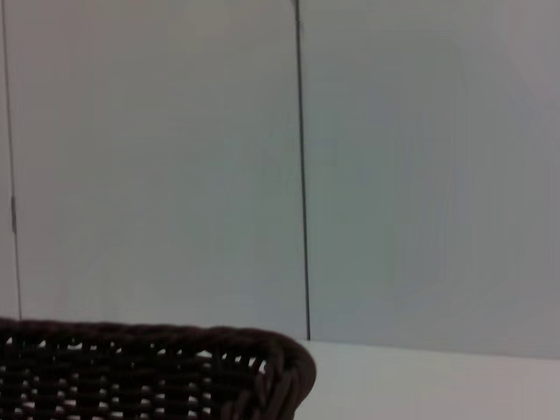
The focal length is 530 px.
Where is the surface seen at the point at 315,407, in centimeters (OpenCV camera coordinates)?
(3.4, 18.6, 50.9)

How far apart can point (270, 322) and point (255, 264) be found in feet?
0.226

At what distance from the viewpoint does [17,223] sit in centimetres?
70.3

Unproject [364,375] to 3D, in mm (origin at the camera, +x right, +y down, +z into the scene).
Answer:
(84, 165, 537)

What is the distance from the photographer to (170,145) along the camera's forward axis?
0.620 meters

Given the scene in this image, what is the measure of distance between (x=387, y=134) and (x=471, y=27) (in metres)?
0.121

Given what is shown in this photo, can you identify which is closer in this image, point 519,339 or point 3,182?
point 519,339

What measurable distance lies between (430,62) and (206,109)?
0.798ft

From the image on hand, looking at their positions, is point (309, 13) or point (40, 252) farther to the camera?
point (40, 252)

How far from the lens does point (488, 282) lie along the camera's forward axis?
0.521 m

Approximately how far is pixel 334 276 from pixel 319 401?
0.421 feet

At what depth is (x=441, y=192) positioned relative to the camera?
0.524 meters

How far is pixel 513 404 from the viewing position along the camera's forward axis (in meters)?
0.477

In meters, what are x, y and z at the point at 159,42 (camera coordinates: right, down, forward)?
(-0.134, -0.187, 0.608)

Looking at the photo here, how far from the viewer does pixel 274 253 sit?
59.5 centimetres

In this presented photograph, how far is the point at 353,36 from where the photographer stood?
1.745 feet

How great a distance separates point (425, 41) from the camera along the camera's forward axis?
508mm

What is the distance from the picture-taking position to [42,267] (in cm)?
70.5

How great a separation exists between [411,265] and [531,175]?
0.459ft

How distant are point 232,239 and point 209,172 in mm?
81

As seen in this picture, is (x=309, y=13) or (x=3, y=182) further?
(x=3, y=182)
